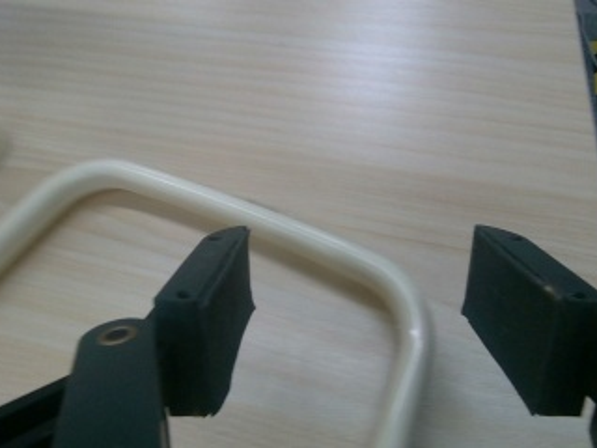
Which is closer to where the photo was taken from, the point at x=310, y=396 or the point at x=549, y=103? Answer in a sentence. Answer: Of the point at x=310, y=396 and the point at x=549, y=103, the lower depth value goes to the point at x=310, y=396.
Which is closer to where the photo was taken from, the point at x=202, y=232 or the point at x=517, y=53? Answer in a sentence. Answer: Of the point at x=202, y=232 and the point at x=517, y=53, the lower depth value goes to the point at x=202, y=232.
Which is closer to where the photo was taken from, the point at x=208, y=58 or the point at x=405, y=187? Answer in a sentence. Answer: Of the point at x=208, y=58 and the point at x=405, y=187, the lower depth value goes to the point at x=405, y=187.
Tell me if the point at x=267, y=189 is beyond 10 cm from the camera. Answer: yes
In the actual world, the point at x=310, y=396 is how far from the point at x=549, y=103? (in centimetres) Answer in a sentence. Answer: The Euclidean distance from the point at x=310, y=396 to the point at x=549, y=103 measures 17.1 cm.
